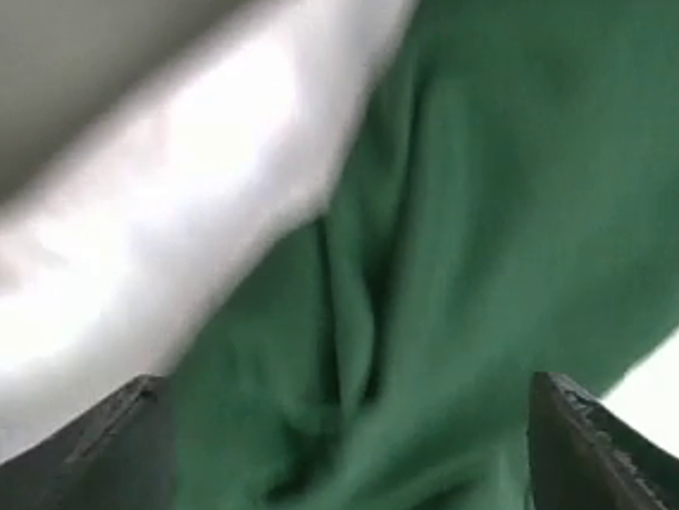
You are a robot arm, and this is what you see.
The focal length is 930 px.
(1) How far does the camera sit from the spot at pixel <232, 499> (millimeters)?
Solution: 225 millimetres.
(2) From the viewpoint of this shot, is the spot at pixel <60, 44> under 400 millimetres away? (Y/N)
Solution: Y.
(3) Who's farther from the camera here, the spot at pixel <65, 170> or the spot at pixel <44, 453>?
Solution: The spot at pixel <65, 170>.
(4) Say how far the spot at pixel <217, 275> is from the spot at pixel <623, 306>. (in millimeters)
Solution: 97 millimetres.
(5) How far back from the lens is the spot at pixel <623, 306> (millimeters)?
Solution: 224 millimetres.
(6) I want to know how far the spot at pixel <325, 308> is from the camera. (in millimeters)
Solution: 205 millimetres.
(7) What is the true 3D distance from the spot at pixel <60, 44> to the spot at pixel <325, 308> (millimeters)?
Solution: 84 millimetres.
